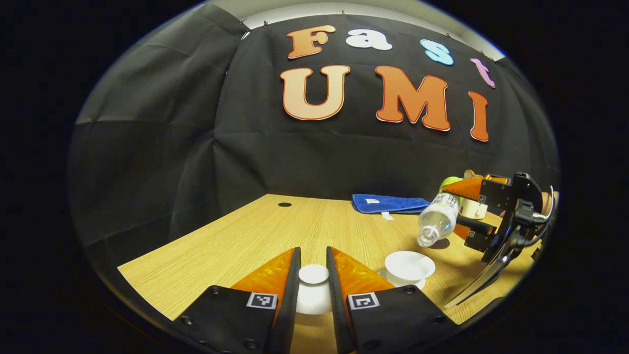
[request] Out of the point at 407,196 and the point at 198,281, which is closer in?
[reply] point at 198,281
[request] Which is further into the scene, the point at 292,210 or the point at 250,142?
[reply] point at 250,142
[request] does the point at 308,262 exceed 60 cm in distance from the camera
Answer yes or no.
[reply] No.
